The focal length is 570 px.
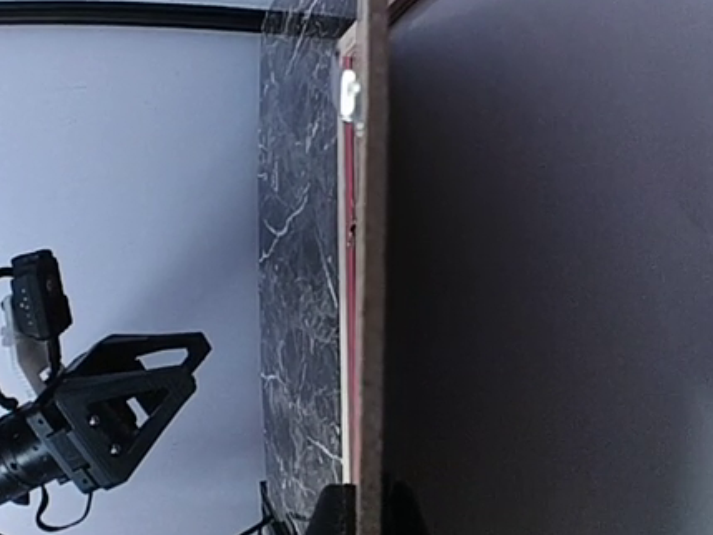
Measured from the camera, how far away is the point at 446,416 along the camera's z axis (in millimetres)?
275

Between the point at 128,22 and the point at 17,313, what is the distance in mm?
616

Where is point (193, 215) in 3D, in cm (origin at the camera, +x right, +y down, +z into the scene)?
(-23.9, -7.5, 81.1)

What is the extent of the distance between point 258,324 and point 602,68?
0.731m

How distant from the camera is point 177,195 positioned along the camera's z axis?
0.804 meters

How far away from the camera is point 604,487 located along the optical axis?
168 mm

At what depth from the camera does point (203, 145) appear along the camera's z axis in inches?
32.10

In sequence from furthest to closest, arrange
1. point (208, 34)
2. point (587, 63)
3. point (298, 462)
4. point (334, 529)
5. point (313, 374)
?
point (208, 34) → point (298, 462) → point (313, 374) → point (587, 63) → point (334, 529)

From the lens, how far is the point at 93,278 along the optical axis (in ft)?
2.521

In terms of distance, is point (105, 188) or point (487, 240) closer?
point (487, 240)

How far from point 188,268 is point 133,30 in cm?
37.9

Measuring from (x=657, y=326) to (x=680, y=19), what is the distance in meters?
0.088

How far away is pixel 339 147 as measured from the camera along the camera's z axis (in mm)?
426

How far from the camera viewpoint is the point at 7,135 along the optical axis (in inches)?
28.42

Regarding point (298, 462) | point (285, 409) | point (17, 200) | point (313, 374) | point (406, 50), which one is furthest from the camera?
point (17, 200)

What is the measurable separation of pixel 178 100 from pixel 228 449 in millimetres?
534

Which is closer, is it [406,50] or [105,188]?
[406,50]

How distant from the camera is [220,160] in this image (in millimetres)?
823

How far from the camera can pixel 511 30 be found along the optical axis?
21.0 centimetres

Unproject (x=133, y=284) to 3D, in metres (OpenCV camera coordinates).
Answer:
(-0.324, 0.029, 0.787)

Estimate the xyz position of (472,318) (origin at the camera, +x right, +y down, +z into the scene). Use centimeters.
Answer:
(5.2, 2.3, 25.1)

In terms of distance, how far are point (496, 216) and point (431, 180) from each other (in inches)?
2.53
